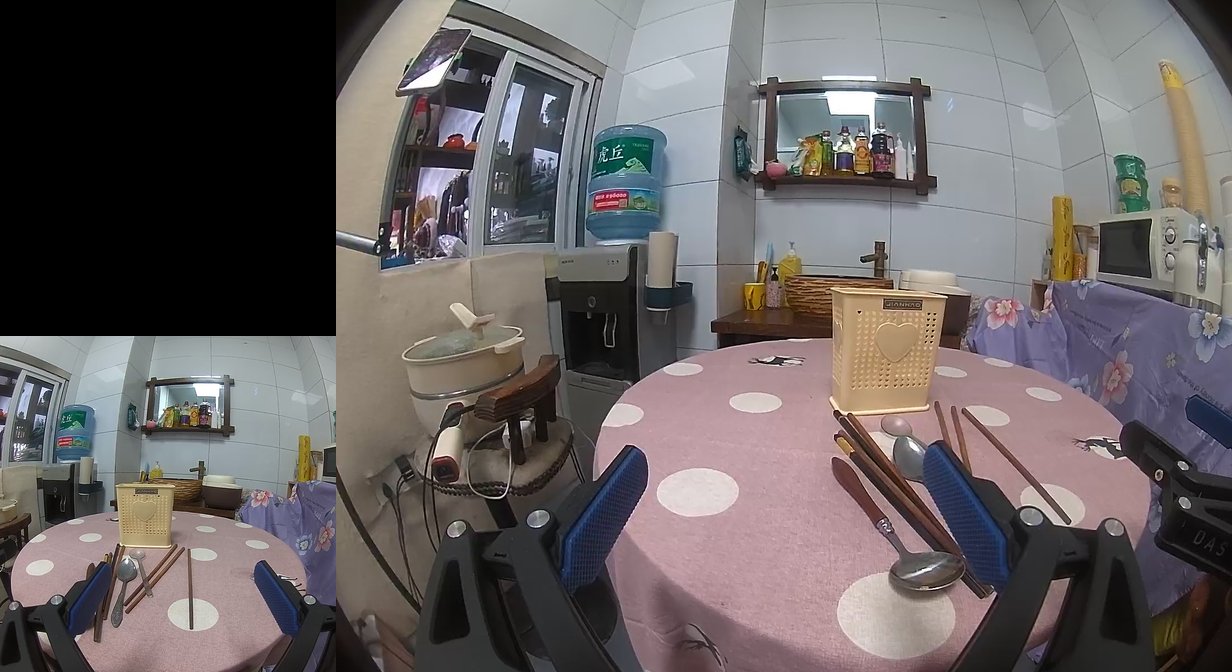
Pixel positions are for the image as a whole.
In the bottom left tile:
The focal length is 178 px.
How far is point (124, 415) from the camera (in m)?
1.117
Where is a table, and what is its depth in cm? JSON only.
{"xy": [240, 556], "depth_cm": 40.4}
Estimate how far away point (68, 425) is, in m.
0.873
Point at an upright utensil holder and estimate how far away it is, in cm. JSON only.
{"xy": [145, 516], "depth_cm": 41.6}
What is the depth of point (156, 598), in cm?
24.9
